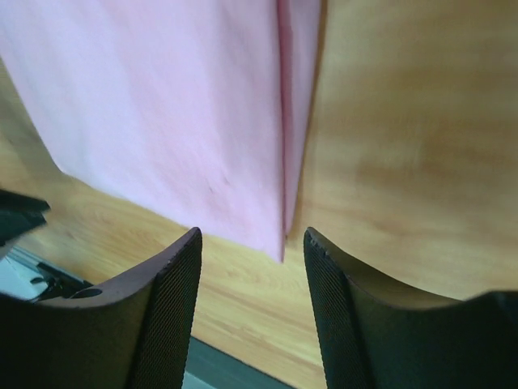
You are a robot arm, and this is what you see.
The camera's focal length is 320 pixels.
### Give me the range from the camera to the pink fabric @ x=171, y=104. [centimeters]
16.9

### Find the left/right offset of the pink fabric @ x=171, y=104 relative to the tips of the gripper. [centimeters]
4.4 to the left

